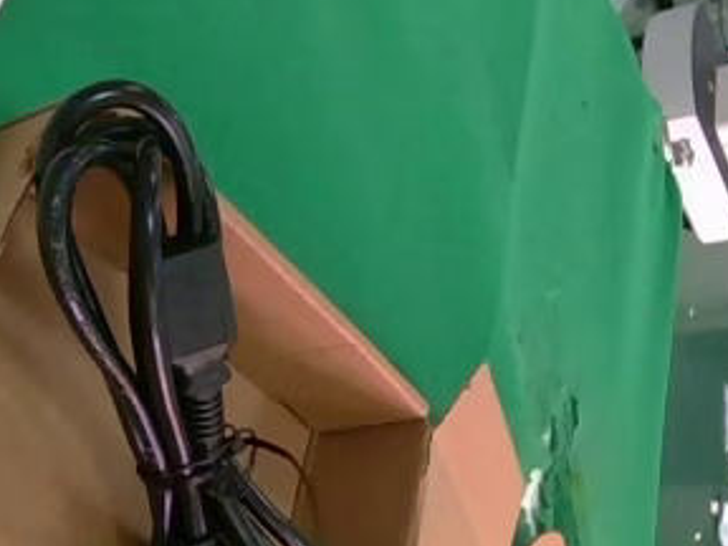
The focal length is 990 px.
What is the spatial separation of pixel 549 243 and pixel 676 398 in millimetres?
2766

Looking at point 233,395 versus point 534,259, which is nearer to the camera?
point 233,395

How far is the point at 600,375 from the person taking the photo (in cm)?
65.6

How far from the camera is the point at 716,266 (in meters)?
3.790

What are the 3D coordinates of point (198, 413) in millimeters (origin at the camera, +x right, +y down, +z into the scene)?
(-44, 37, 258)

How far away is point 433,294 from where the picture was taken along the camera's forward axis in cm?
48.0

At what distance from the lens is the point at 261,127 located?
381 millimetres

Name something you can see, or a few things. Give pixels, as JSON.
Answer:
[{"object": "cord", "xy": [173, 403]}]

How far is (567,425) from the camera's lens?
0.595 meters

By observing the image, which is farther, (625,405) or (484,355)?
(625,405)

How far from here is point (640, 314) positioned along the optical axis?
740 millimetres

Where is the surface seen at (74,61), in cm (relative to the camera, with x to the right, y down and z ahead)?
(-8.9, -6.4, 30.4)

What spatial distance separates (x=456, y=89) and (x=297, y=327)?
248mm

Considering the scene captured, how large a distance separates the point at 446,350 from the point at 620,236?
28.6 cm

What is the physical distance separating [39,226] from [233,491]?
9.6 cm

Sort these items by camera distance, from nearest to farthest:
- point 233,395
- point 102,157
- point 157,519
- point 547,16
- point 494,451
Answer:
point 102,157 → point 157,519 → point 233,395 → point 494,451 → point 547,16

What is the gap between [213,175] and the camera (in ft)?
1.159

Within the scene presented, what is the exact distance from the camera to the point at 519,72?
602 mm
